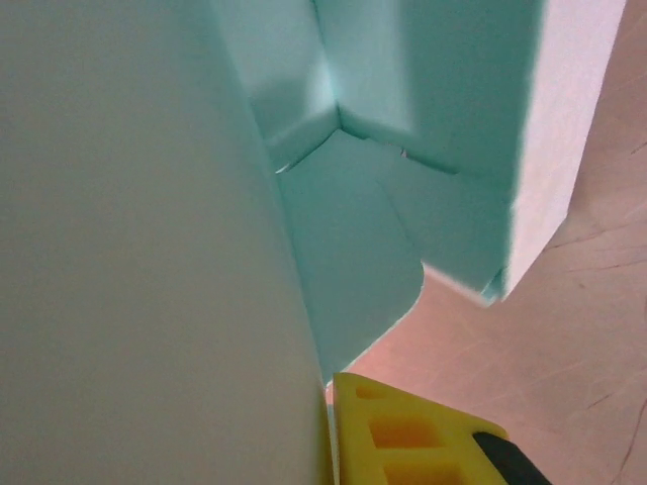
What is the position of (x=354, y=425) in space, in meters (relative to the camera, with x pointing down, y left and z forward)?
(0.030, -0.006, 0.065)

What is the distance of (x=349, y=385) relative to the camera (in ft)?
0.267

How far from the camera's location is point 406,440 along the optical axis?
0.234 feet

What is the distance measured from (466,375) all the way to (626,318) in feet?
0.170

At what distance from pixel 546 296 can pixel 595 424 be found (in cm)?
3.7

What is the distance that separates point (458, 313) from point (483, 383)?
2.5cm

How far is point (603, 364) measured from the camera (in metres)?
0.111

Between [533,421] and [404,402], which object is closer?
[404,402]

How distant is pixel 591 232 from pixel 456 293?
4.8 cm

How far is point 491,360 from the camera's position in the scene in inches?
5.26

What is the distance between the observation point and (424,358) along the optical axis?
0.502 feet

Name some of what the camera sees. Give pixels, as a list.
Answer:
- paper box (153, 254)

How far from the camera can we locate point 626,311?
10.8 centimetres

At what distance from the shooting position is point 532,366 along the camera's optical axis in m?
0.124

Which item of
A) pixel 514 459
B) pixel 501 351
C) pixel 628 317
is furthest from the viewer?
pixel 501 351

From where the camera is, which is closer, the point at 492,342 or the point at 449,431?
the point at 449,431

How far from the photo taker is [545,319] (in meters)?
0.123

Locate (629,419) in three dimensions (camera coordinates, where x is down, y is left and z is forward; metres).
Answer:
(0.047, -0.083, 0.105)
